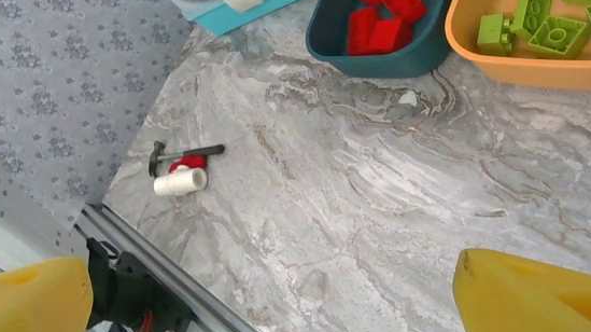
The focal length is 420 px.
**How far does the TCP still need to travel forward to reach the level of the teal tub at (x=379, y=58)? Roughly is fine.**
330 millimeters

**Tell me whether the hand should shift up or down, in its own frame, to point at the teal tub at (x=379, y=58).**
down

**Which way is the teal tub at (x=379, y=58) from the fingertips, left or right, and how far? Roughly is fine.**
right 111 millimeters

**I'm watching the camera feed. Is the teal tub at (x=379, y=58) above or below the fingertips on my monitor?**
above

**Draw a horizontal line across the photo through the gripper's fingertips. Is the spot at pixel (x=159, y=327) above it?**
no

